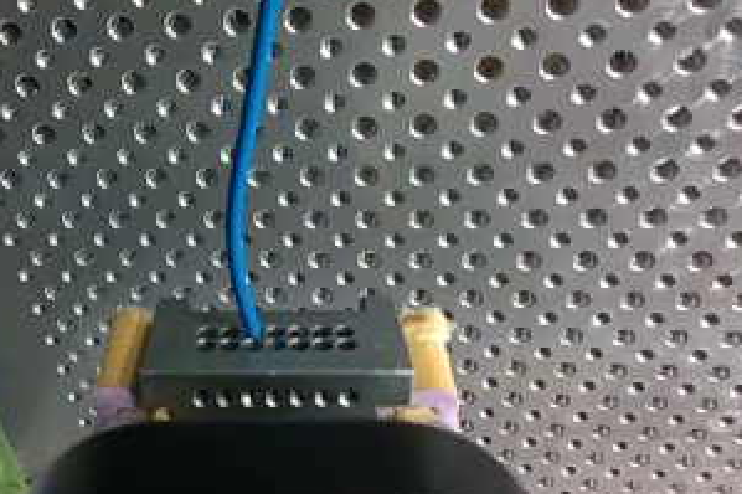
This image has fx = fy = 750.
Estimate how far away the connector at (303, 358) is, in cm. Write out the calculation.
Real size ≈ 4.1 cm
Opposite edges: (139, 360), (407, 357)
Size in the image = √((407 - 139)² + (360 - 357)²) = 268 px
Depth = focal length · real size / size in the image = 750 · 4.1 / 268 = 11.5 cm
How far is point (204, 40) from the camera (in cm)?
24.9
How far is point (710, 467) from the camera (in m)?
0.345
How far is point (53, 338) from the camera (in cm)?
35.6
